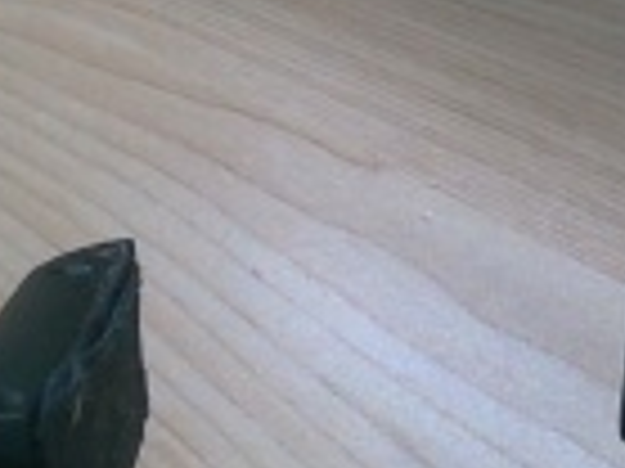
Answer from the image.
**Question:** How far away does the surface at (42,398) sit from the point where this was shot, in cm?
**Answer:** 7.0 centimetres.

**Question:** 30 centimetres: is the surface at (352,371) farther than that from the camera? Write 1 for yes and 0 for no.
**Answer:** 0

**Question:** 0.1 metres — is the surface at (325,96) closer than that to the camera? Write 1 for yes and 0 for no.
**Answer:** 0

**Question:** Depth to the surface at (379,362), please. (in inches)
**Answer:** 7.2 inches.

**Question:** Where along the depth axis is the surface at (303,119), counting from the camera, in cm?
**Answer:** 22.2 centimetres.

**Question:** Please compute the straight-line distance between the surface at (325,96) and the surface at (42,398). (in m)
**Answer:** 0.161 metres.

